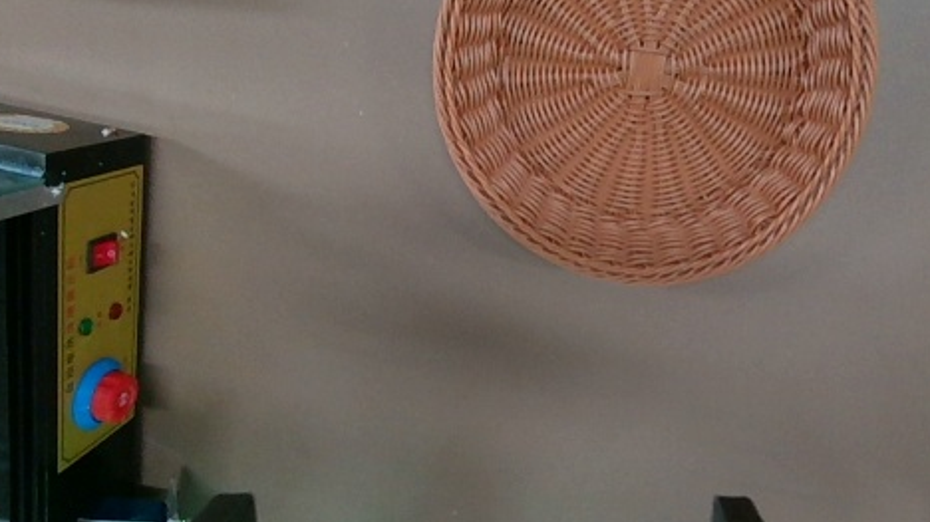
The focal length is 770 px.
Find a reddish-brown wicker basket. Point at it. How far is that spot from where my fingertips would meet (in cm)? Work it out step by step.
Where the fingertips would meet: pixel (490, 507), depth ≈ 16.3 cm
Reddish-brown wicker basket: pixel (658, 32), depth ≈ 54.6 cm
Ahead = object depth - fingertip depth = 54.6 - 16.3 = 38.3 cm
Right of the fingertips ≈ 9.1 cm
Down from the fingertips ≈ -21.4 cm
Total distance = sqrt(ahead^2 + right^2 + down^2) = sqrt(38.3^2 + 9.1^2 + (-21.4)^2) = 44.8 cm
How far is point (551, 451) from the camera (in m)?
0.661
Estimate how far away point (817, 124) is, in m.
0.529
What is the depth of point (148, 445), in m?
0.706
